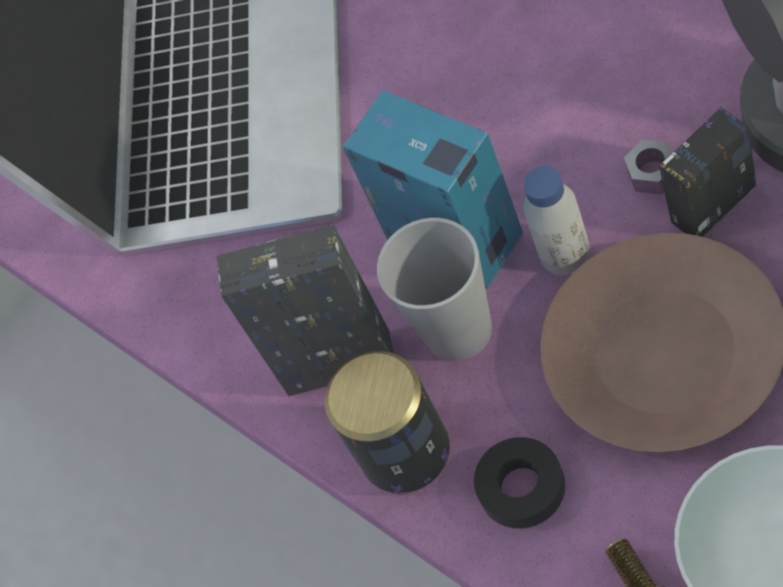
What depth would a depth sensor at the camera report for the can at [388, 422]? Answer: 1.34m
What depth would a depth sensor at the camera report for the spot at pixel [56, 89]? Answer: 1.58m
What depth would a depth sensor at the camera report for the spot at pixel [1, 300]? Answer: 2.69m
